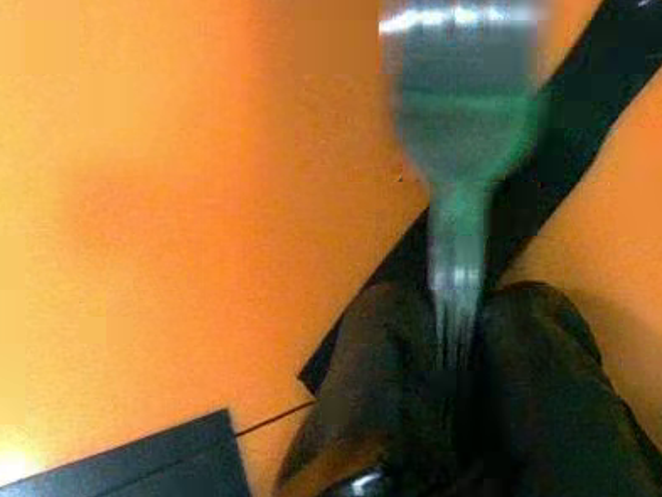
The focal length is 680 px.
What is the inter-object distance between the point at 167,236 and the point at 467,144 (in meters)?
0.047

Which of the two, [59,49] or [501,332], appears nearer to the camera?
[501,332]

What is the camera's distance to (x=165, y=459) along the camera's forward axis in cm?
10.1

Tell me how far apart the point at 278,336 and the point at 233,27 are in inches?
1.94

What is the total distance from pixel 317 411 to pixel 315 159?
47mm

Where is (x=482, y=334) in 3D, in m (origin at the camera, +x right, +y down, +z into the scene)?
(0.018, 0.010, 0.081)

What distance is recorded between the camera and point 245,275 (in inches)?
4.13

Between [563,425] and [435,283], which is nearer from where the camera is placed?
[563,425]

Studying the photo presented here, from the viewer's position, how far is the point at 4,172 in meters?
0.112

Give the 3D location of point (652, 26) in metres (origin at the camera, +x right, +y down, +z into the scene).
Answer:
(0.050, -0.035, 0.102)

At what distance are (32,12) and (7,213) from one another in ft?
0.105

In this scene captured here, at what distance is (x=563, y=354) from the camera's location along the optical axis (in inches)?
2.79

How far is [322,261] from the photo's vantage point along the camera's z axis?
104 millimetres

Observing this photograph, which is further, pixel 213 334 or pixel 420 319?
pixel 213 334

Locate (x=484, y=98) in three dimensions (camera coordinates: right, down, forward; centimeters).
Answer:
(2.2, -2.2, 9.7)

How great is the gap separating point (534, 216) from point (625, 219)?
0.014m

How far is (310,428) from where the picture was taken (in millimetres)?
69

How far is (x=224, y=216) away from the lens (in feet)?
0.351

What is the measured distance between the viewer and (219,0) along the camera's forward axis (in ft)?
0.365

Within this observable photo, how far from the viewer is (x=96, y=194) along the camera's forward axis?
110 mm

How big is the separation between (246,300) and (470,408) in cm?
3.9
